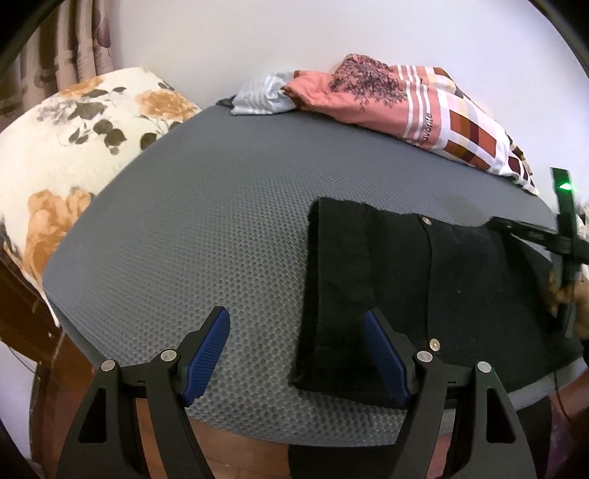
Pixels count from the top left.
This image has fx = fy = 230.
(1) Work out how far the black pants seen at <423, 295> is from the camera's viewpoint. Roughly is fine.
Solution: 15 centimeters.
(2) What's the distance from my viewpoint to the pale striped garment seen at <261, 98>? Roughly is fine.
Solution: 43 centimeters.
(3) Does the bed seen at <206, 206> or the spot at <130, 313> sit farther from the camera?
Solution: The bed seen at <206, 206>.
